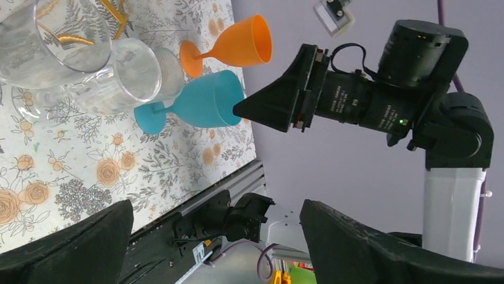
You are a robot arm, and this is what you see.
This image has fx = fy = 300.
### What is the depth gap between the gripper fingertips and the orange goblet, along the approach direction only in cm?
Approximately 42.0 centimeters.

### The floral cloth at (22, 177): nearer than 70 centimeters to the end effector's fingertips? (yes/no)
Yes.

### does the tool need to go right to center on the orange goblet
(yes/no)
Yes.

